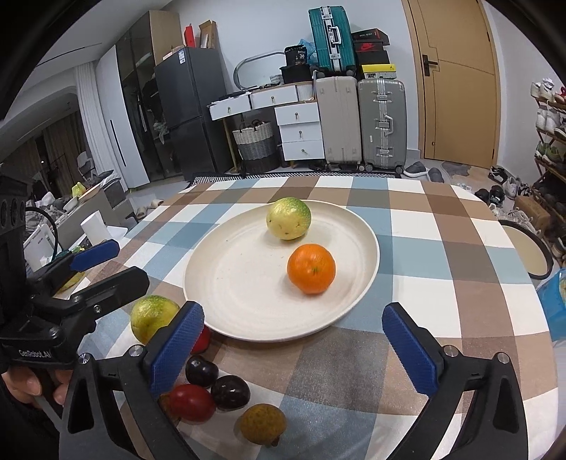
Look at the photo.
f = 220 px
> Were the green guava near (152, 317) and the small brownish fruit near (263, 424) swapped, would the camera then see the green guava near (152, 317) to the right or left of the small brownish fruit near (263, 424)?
Right.
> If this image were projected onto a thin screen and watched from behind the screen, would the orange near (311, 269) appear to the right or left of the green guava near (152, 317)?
Left.
